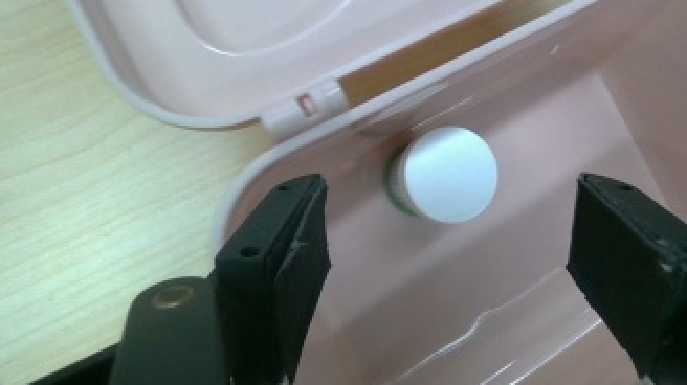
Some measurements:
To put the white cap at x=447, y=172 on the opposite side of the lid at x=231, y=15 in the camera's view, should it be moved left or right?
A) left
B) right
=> A
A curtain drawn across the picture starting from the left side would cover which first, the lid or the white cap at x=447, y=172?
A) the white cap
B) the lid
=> B
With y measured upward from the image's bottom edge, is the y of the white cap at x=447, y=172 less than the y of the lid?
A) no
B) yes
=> B
